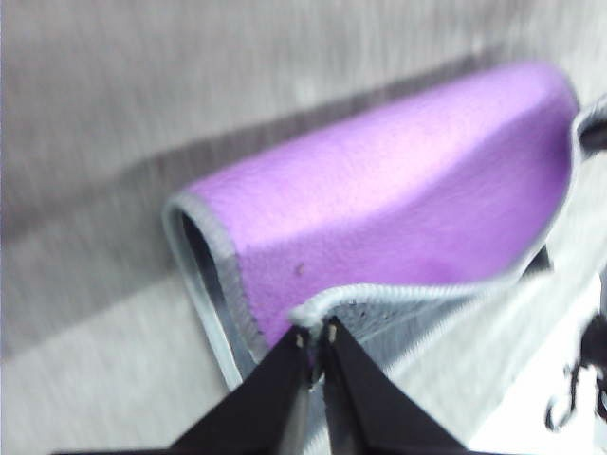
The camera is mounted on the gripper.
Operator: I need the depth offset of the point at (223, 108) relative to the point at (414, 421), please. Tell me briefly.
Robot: About 0.069m.
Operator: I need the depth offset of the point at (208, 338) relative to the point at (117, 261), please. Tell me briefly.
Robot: About 0.026m.
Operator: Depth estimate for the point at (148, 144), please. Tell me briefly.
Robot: I'd say 0.129m.
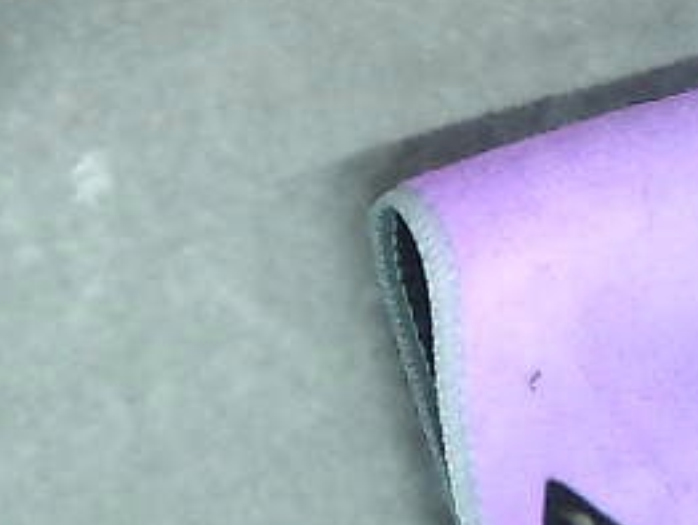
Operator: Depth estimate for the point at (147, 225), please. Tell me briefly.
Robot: I'd say 0.257m.
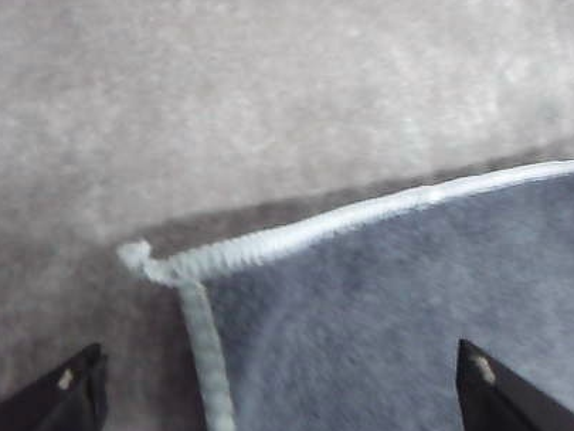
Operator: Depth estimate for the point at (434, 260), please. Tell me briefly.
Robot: I'd say 0.211m.
